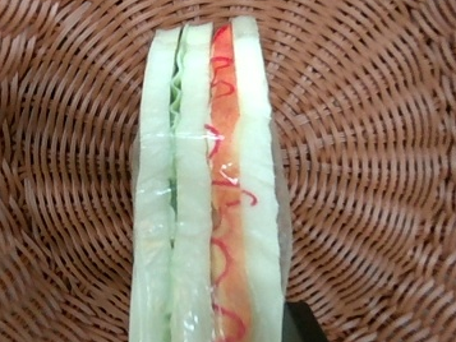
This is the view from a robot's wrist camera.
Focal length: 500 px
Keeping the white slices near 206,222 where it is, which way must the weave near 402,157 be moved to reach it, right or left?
Left
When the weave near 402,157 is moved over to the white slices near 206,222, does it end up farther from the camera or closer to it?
Closer
